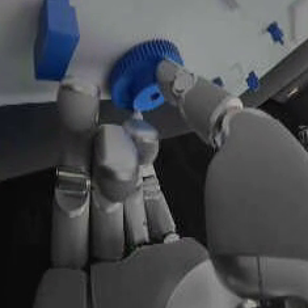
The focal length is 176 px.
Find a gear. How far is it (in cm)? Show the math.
Location: (139, 75)
Edge pixels: (125, 109), (161, 39)
Size in pixels = √((161 − 125)² + (109 − 39)²) = 79 px
Actual size ≈ 5.1 cm
Distance from the camera = focal length × actual size ÷ size in pixels = 176 × 5.1 ÷ 79 = 11.4 cm
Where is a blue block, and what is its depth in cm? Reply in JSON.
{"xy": [58, 35], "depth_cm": 4.7}
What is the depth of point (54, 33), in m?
0.04
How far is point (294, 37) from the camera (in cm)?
21.4
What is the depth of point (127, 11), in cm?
8.3
